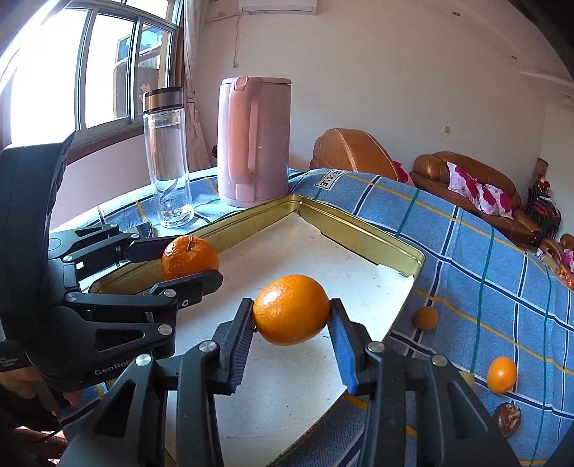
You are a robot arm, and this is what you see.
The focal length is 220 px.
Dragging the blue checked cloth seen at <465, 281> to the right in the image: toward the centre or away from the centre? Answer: away from the centre
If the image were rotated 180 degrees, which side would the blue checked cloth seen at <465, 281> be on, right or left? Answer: left
